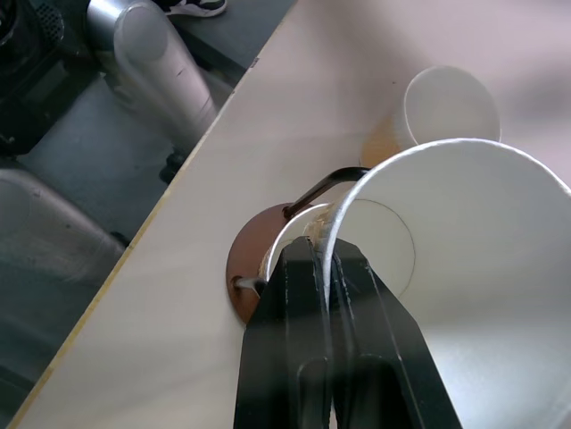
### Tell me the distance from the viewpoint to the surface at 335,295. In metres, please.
It's 0.069 m away.

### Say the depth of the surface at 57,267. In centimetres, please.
Depth: 41.6 cm.

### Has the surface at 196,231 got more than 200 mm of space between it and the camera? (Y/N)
Y

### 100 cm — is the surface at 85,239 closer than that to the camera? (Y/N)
Y

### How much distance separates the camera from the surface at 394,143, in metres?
I'd estimate 0.239 m.

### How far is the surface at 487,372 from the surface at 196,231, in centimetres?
roughly 19.6 cm

